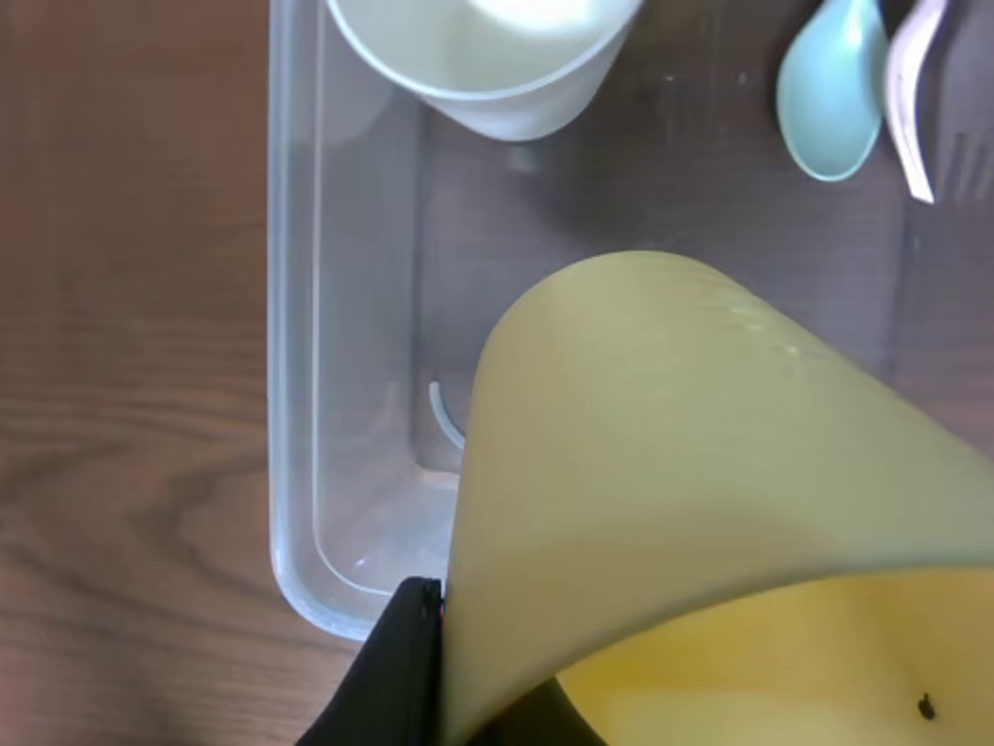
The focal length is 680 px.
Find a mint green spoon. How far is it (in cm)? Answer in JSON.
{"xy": [829, 90], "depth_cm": 20.8}
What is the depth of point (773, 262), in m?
0.223
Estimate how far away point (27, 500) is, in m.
0.285
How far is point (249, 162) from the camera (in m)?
0.252
